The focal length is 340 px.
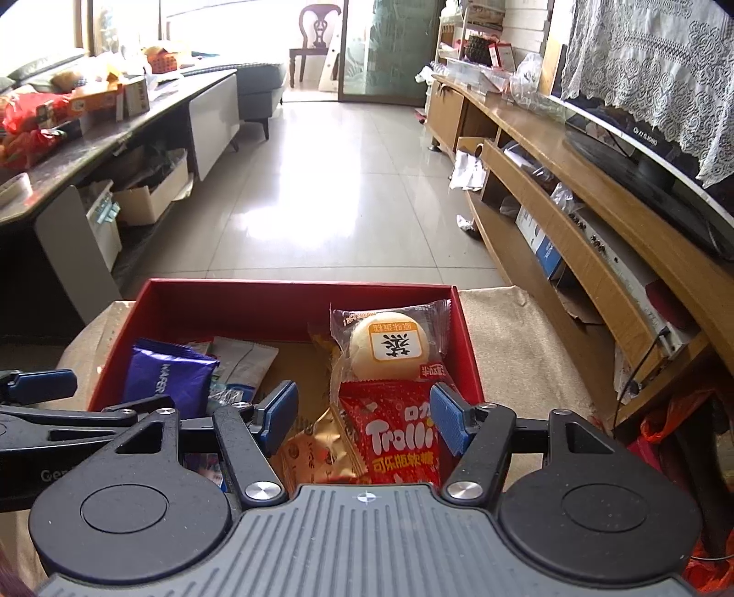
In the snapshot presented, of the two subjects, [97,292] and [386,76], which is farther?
[386,76]

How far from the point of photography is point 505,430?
0.08 m

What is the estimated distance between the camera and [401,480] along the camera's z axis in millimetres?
199

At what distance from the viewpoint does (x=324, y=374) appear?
0.955 ft

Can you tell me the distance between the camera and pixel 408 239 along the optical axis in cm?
93.3

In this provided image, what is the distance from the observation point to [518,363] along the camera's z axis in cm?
31.2

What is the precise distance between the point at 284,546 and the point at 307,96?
2.83m

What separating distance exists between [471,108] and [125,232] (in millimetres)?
1149

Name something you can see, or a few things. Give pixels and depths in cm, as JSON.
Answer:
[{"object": "purple wafer biscuit packet", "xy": [167, 374], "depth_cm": 20.5}, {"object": "orange packet", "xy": [312, 454], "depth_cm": 20.7}, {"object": "red box", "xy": [299, 286], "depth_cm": 27.6}, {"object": "red Trolli packet", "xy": [393, 436], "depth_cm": 20.9}, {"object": "wrapped round bun", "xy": [390, 344], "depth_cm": 23.2}, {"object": "beige cloth", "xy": [514, 339], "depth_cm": 33.2}]

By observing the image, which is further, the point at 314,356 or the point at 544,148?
the point at 544,148

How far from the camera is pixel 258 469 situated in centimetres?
6.3

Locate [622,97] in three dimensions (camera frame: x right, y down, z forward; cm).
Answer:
(54.3, -45.1, 46.4)

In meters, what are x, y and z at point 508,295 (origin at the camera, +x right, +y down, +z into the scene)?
(0.162, -0.017, 0.371)

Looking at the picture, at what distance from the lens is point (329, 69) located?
2330mm

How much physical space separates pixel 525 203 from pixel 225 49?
2.61m

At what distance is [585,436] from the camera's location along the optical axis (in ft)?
0.23

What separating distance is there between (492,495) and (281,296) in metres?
0.25

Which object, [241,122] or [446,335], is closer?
[446,335]
